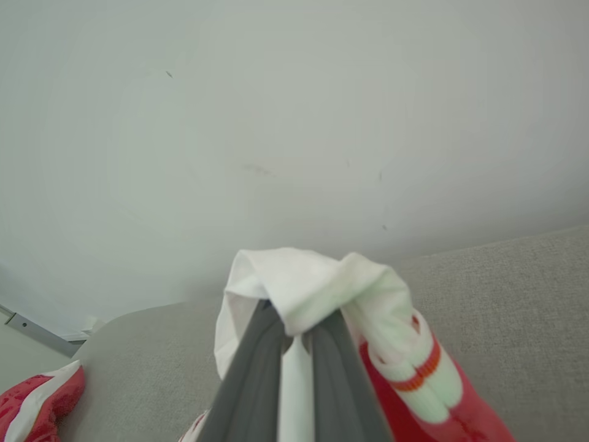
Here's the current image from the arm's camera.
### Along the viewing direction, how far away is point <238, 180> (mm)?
approximately 442 mm

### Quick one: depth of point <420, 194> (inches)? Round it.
approximately 15 in

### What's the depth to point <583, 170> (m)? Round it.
approximately 0.32 m

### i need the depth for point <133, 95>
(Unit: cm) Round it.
approximately 40 cm

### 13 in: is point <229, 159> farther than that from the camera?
yes

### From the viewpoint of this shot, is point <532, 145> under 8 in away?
no

